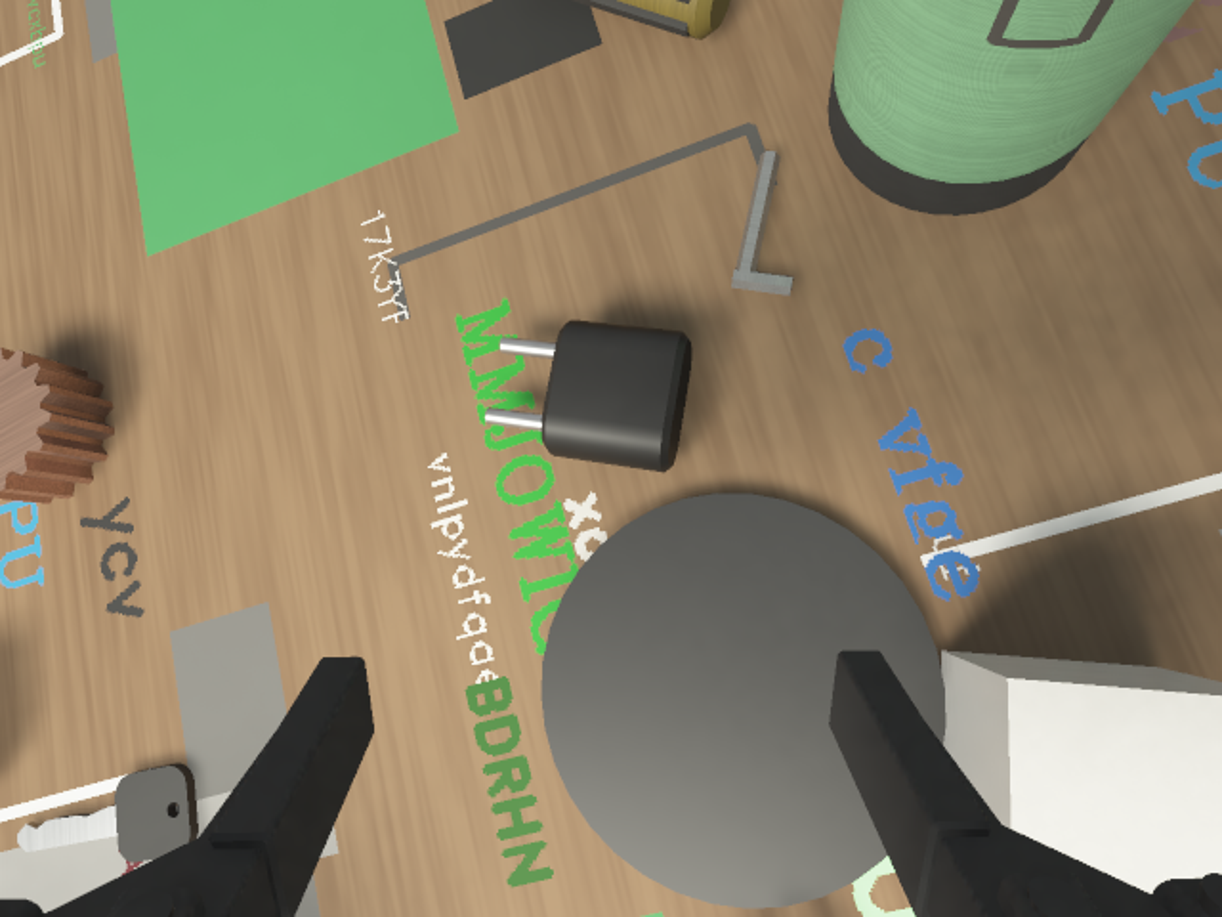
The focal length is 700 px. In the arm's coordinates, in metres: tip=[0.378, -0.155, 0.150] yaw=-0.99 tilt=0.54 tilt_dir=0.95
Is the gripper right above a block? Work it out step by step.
Block: pixel (1095, 759)
Going straight down, the gripper lands at: (666, 641)
Error right in the image ≈ 0.074 m
Error up in the image ≈ -0.014 m
Image right, in the arm's axes = (cos(yaw), sin(yaw)) = (cos(-0.99), sin(-0.99)) = (0.549, -0.836)
Image up, in the arm's axes = (-sin(yaw), cos(yaw)) = (0.836, 0.549)
Move = error right · image right + error up · image up = 0.074 · (0.549, -0.836) + (-0.014) · (0.836, 0.549) = (0.029, -0.070) m
Goal = tip + move = (0.378, -0.155) + (0.029, -0.070) = (0.407, -0.225) m
Distance to move = √(0.029² + (-0.070)²) = 0.076 m
Lined up (within 0.02 m)? 0.076 ≥ 0.02, so no
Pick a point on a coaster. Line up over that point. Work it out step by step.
Coaster: pixel (726, 696)
Going straight down, the gripper lands at: (666, 641)
Error right in the image ≈ 0.014 m
Error up in the image ≈ -0.013 m
Image right, in the arm's axes = (cos(yaw), sin(yaw)) = (cos(-0.99), sin(-0.99)) = (0.549, -0.836)
Image up, in the arm's axes = (-sin(yaw), cos(yaw)) = (0.836, 0.549)
Move = error right · image right + error up · image up = 0.014 · (0.549, -0.836) + (-0.013) · (0.836, 0.549) = (-0.003, -0.019) m
Goal = tip + move = (0.378, -0.155) + (-0.003, -0.019) = (0.375, -0.174) m
Distance to move = √((-0.003)² + (-0.019)²) = 0.019 m
Already lined up (within 0.02 m)? 0.019 < 0.02, so yes
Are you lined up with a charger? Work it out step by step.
Charger: pixel (608, 394)
Going straight down, the gripper lands at: (666, 641)
Error right in the image ≈ -0.010 m
Error up in the image ≈ 0.057 m
Image right, in the arm's axes = (cos(yaw), sin(yaw)) = (cos(-0.99), sin(-0.99)) = (0.549, -0.836)
Image up, in the arm's axes = (-sin(yaw), cos(yaw)) = (0.836, 0.549)
Move = error right · image right + error up · image up = -0.010 · (0.549, -0.836) + 0.057 · (0.836, 0.549) = (0.042, 0.040) m
Goal = tip + move = (0.378, -0.155) + (0.042, 0.040) = (0.420, -0.115) m
Distance to move = √(0.042² + 0.040²) = 0.058 m
Lined up (within 0.02 m)? 0.058 ≥ 0.02, so no
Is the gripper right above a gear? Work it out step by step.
Gear: pixel (48, 426)
Going straight down, the gripper lands at: (666, 641)
Error right in the image ≈ -0.173 m
Error up in the image ≈ 0.057 m
Image right, in the arm's axes = (cos(yaw), sin(yaw)) = (cos(-0.99), sin(-0.99)) = (0.549, -0.836)
Image up, in the arm's axes = (-sin(yaw), cos(yaw)) = (0.836, 0.549)
Move = error right · image right + error up · image up = -0.173 · (0.549, -0.836) + 0.057 · (0.836, 0.549) = (-0.047, 0.176) m
Goal = tip + move = (0.378, -0.155) + (-0.047, 0.176) = (0.331, 0.021) m
Distance to move = √((-0.047)² + 0.176²) = 0.182 m
Lined up (within 0.02 m)? 0.182 ≥ 0.02, so no
